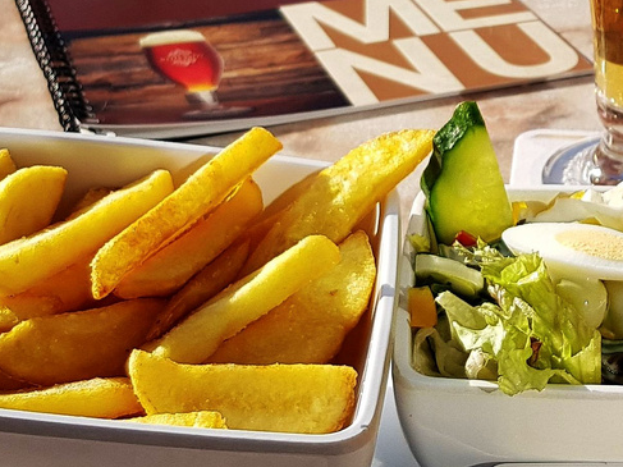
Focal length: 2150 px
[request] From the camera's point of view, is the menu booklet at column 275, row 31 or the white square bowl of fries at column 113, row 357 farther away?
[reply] The menu booklet
